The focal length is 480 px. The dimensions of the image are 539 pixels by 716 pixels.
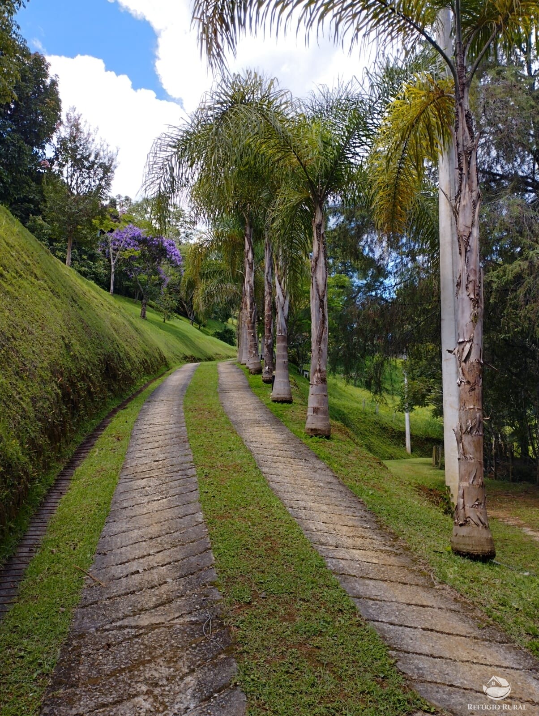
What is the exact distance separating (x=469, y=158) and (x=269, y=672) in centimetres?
481

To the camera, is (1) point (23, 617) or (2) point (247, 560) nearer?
(1) point (23, 617)

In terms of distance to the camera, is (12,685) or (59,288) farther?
(59,288)

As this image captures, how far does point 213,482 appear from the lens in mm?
6152

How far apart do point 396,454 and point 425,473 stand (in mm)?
8884

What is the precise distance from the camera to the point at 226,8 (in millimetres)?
4773

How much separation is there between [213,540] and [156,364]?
57.0ft

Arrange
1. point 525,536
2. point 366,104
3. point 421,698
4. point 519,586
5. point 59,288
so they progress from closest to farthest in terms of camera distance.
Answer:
point 421,698, point 519,586, point 525,536, point 366,104, point 59,288

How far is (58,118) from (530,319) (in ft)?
92.3

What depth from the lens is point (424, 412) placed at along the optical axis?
3033 cm

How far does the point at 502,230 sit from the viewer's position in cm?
929

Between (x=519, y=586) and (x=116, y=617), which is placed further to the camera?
(x=519, y=586)

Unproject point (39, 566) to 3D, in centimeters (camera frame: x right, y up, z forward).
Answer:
(-199, -181, 415)

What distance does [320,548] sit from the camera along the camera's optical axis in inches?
178

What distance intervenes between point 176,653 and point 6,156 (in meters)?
25.5

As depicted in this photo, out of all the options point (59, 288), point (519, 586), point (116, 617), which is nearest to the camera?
point (116, 617)

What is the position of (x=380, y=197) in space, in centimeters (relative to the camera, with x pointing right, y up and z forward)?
(170, 245, 731)

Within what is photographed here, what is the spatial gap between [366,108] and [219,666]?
9.05 metres

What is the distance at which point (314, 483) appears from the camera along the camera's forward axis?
22.0ft

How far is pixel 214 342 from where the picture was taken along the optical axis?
43.4m

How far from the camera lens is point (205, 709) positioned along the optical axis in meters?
2.48

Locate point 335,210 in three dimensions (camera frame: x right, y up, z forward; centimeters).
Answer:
(181, 401, 1302)

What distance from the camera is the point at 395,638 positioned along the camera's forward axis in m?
3.13
